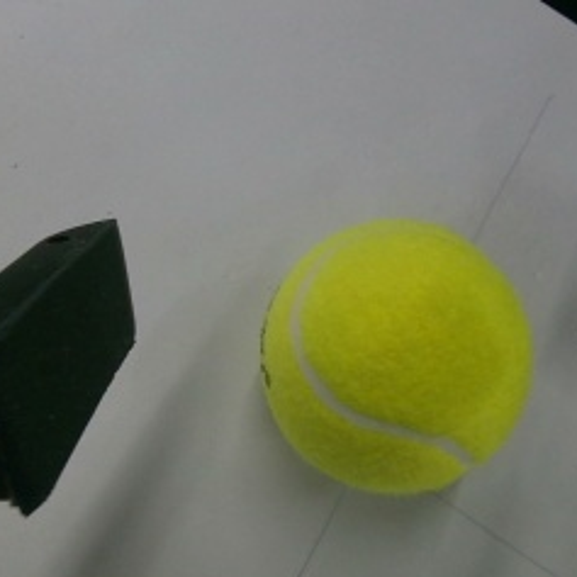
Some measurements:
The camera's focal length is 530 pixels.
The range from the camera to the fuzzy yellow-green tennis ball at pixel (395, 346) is 10.4 centimeters.
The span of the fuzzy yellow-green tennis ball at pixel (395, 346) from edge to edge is 5.9 centimeters.
